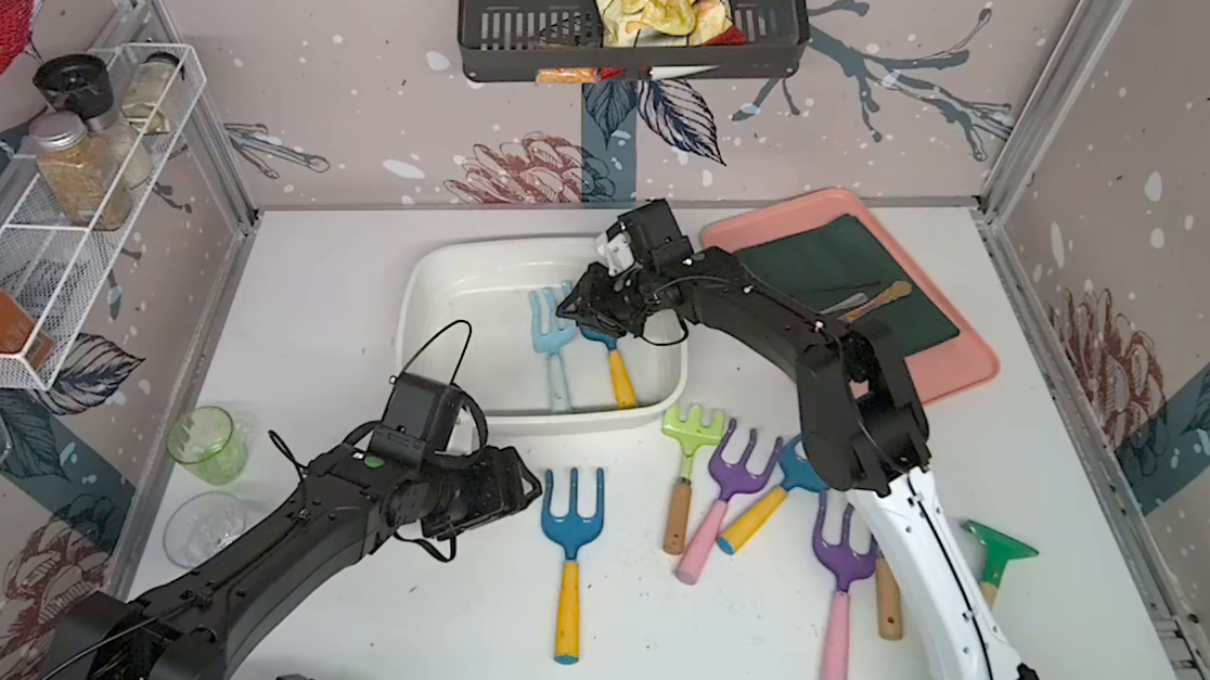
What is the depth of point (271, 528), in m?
0.541
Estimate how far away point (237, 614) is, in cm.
46.9
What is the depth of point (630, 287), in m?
0.948
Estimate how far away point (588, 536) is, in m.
0.891
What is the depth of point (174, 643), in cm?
44.5
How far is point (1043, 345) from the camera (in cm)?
111.0
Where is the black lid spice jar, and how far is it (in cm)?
(79, 85), 74.5 cm
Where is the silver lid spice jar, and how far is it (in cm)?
(79, 171), 72.8 cm
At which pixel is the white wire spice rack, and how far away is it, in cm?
(13, 312), 64.7 cm
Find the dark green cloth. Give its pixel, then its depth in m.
(841, 252), 1.164 m
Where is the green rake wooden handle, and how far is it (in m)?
(691, 433), 0.977 m
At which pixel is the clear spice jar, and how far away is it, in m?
(151, 92), 0.866 m
